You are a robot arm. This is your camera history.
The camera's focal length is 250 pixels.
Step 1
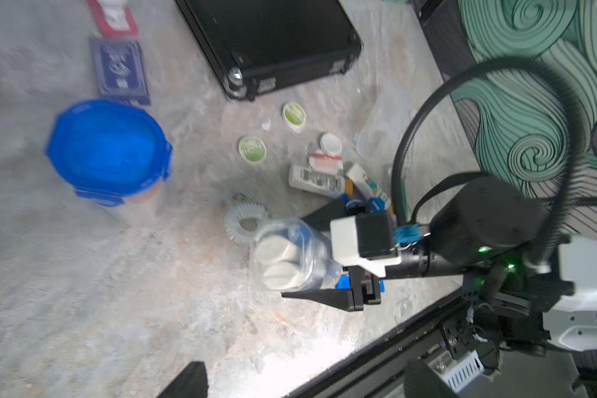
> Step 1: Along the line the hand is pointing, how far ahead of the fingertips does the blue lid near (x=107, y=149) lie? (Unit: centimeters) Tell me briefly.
Looks like 16.2 centimetres.
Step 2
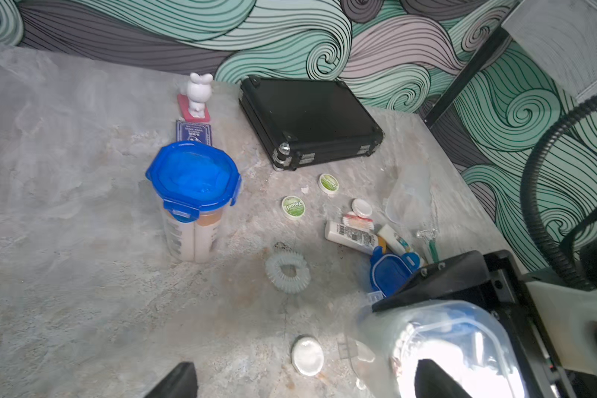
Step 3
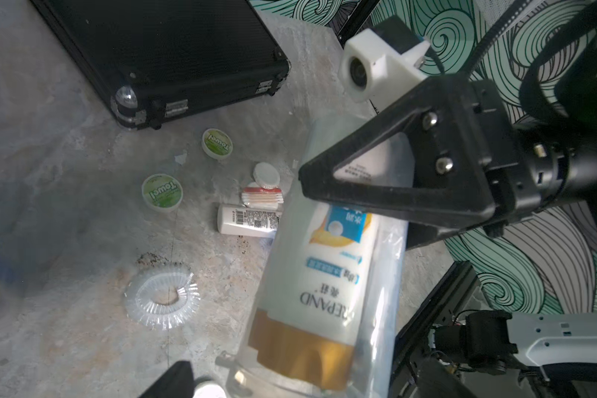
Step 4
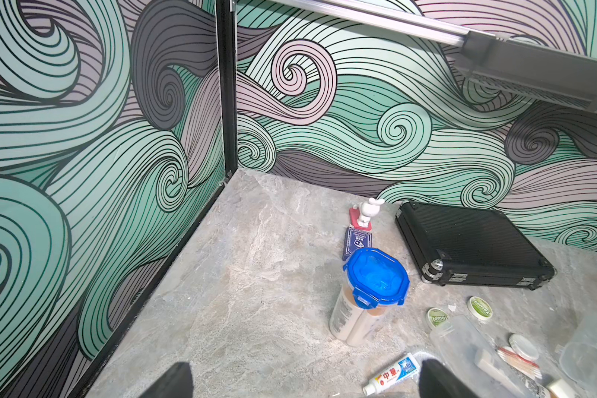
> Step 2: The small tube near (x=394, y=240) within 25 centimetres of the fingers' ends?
no
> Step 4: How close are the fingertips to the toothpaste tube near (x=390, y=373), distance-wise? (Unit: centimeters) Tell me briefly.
I estimate 35.5 centimetres.
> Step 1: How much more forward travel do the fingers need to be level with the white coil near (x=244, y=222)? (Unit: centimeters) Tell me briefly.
About 29.1 centimetres, forward only.
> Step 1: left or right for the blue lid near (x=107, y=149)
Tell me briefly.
The answer is left.
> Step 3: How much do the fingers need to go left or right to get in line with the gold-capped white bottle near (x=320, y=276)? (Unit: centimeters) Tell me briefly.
0.7 centimetres to the right, approximately.
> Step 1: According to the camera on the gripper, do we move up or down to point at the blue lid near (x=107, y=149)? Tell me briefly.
Should be up.
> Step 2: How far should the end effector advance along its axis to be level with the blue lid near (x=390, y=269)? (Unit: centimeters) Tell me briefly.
Something like 30.0 centimetres.
